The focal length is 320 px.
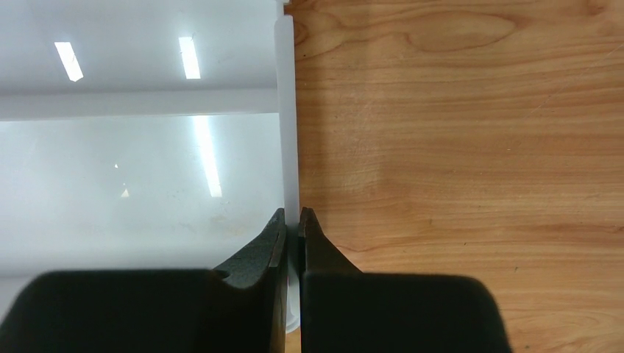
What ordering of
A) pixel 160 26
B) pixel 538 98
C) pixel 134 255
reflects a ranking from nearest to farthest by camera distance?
pixel 160 26, pixel 538 98, pixel 134 255

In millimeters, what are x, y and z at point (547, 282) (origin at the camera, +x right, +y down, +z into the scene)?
(150, 68, 197)

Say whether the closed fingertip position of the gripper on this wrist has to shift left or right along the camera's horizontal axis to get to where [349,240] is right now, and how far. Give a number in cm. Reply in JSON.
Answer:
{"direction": "right", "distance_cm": 2.8}

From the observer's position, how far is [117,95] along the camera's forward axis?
0.438 feet

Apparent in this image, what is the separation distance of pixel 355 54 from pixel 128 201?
0.129m

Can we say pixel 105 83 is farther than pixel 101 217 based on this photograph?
No

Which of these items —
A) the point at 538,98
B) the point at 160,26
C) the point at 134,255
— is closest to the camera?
the point at 160,26

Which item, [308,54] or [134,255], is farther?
[134,255]

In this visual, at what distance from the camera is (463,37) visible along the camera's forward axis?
130 mm

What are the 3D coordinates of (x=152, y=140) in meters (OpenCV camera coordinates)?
(-0.071, -0.016, 0.143)

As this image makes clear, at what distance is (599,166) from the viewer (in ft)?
0.525

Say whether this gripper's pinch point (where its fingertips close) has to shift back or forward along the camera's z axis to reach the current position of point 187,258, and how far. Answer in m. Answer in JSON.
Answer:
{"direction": "forward", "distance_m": 0.026}

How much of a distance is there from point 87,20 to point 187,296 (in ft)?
0.441

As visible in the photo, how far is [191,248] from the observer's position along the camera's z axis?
0.564 ft

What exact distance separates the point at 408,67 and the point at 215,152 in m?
0.094

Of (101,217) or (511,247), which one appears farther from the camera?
(511,247)

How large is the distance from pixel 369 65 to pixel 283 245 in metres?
0.084

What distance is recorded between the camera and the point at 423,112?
5.67 inches

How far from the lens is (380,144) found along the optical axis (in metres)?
0.151

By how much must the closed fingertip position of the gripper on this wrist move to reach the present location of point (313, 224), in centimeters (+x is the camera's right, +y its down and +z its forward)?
(0.7, -0.1, -3.0)

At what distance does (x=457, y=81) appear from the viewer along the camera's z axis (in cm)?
13.8

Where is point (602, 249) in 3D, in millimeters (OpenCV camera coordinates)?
(174, 44, 185)

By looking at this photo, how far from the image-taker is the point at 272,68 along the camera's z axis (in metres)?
0.131

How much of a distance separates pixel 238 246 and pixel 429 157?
11.0 centimetres

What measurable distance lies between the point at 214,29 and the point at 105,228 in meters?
0.117

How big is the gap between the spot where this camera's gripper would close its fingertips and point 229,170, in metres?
0.039

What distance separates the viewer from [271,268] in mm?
79
